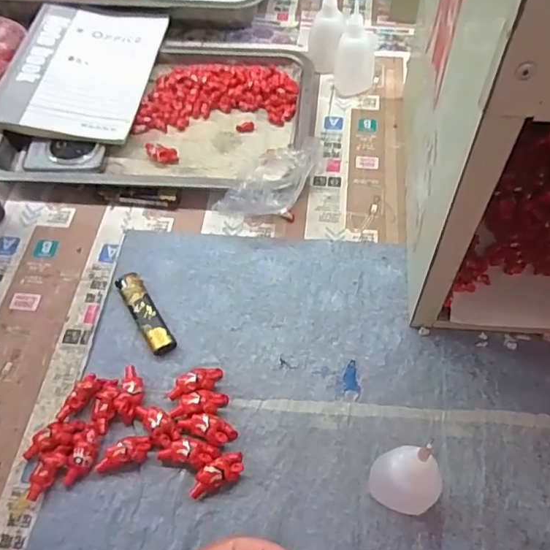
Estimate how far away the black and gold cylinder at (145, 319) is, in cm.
41.9
